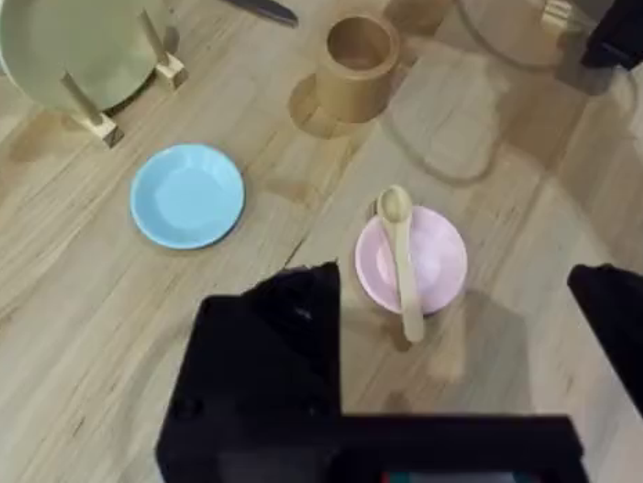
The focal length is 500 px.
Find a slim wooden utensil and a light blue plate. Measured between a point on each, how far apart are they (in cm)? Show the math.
Slim wooden utensil: at (400, 256), depth ≈ 34.7 cm
Light blue plate: at (187, 197), depth ≈ 36.3 cm
Difference in the image plane ≈ 15.7 cm
Depth difference = 36.3 - 34.7 = 1.6 cm
Distance = sqrt(difference in the image plane^2 + depth difference^2) = sqrt(15.7^2 + 1.6^2) = 15.8 cm
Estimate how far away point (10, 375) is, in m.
0.325
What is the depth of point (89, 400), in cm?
32.3
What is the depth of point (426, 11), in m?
0.426
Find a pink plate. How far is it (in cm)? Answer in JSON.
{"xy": [436, 263], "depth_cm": 35.7}
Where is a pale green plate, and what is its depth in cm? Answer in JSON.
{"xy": [76, 33], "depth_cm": 31.5}
